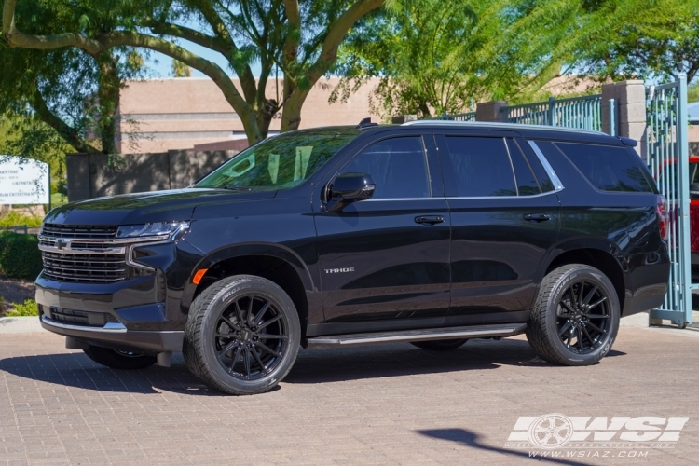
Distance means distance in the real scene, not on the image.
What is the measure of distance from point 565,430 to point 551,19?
1329 cm

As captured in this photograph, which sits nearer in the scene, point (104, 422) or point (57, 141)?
point (104, 422)

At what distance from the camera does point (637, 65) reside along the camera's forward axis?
87.1ft

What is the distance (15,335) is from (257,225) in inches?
190

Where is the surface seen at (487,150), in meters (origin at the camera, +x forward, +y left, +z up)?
(8.80, -1.20, 0.71)

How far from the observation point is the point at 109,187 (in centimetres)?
1805

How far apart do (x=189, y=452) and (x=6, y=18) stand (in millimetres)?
7700

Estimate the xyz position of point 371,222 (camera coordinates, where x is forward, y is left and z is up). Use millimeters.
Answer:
(7957, -171, 84)

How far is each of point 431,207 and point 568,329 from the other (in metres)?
1.81

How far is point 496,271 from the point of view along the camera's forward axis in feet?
28.0

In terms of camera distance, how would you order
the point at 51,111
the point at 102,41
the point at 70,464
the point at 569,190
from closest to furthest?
the point at 70,464 → the point at 569,190 → the point at 102,41 → the point at 51,111

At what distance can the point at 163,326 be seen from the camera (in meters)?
7.26

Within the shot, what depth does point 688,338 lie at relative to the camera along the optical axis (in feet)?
35.9

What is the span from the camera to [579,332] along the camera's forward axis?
9.02 m

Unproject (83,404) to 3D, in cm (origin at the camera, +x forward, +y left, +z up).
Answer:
(724, 190, -122)

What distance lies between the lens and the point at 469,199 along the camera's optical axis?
8.47m

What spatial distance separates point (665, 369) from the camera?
887cm

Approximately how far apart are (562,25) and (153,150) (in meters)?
37.6

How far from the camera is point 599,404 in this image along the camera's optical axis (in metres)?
7.34

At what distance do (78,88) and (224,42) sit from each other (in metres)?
2.83

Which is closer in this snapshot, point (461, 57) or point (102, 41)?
point (102, 41)

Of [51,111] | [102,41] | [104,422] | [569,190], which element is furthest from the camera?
[51,111]

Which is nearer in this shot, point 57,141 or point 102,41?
point 102,41
